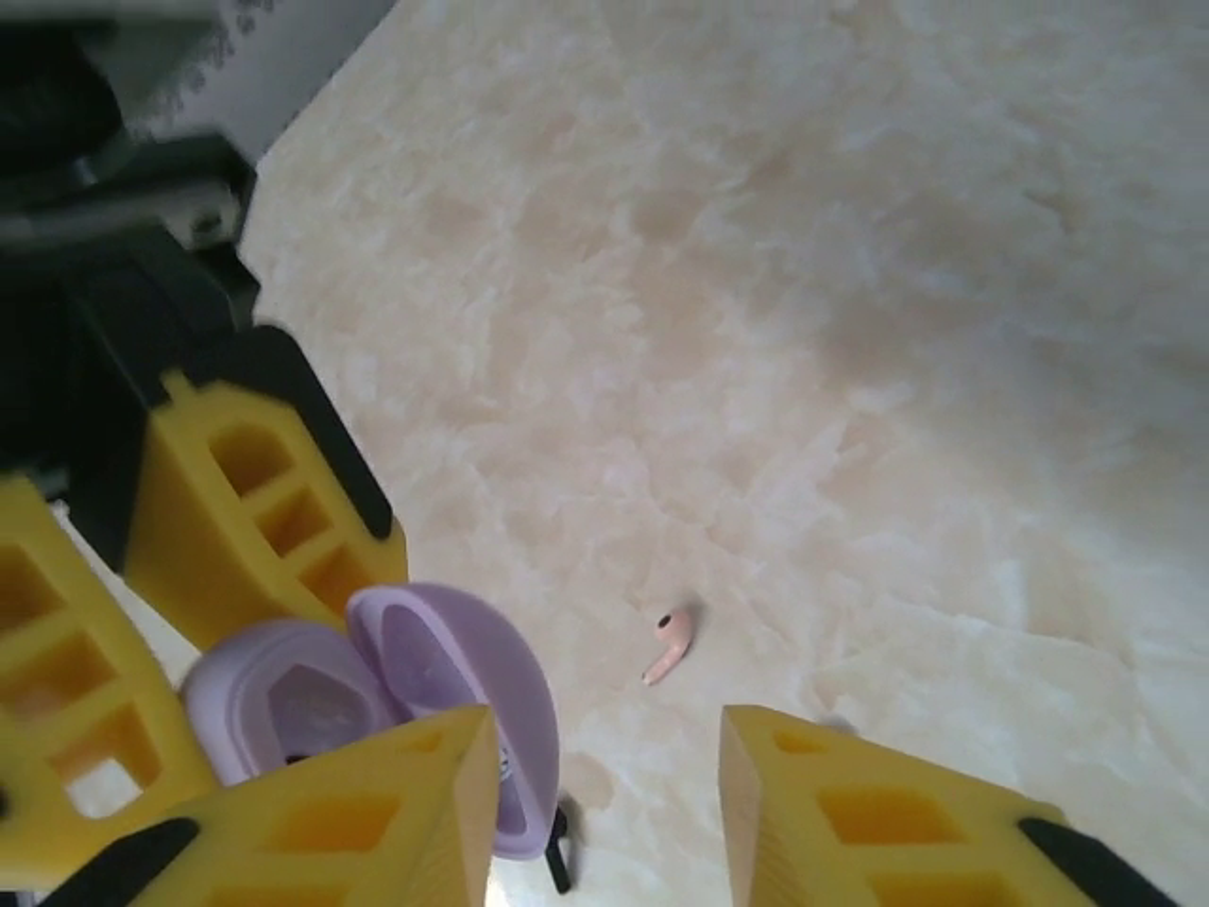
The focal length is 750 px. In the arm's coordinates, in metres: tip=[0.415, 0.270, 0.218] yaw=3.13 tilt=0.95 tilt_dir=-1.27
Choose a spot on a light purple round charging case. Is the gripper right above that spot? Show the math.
Light purple round charging case: at (442, 650)
Where the gripper would land: (834, 780)
Gap right in the image ≈ -0.023 m
Gap up in the image ≈ 0.013 m
Image right, in the arm's axes = (cos(yaw), sin(yaw)) = (cos(3.13), sin(3.13)) = (-1.000, 0.012)
Image up, in the arm's axes = (-sin(yaw), cos(yaw)) = (-0.012, -1.000)
Move = gap right * image right + gap up * image up = -0.023 * (-1.000, 0.012) + 0.013 * (-0.012, -1.000) = (0.023, -0.013) m
Goal = tip + move = (0.415, 0.270) + (0.023, -0.013) = (0.438, 0.257) m
Distance to move = sqrt(0.023^2 + (-0.013)^2) = 0.026 m
Lined up (within 0.02 m)? 0.026 >= 0.02, so no
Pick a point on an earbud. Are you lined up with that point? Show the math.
Earbud: at (673, 628)
Where the gripper would land: (834, 780)
Gap right in the image ≈ -0.054 m
Gap up in the image ≈ 0.057 m
Image right, in the arm's axes = (cos(yaw), sin(yaw)) = (cos(3.13), sin(3.13)) = (-1.000, 0.012)
Image up, in the arm's axes = (-sin(yaw), cos(yaw)) = (-0.012, -1.000)
Move = gap right * image right + gap up * image up = -0.054 * (-1.000, 0.012) + 0.057 * (-0.012, -1.000) = (0.053, -0.058) m
Goal = tip + move = (0.415, 0.270) + (0.053, -0.058) = (0.468, 0.212) m
Distance to move = sqrt(0.053^2 + (-0.058)^2) = 0.079 m
Lined up (within 0.02 m)? 0.079 >= 0.02, so no
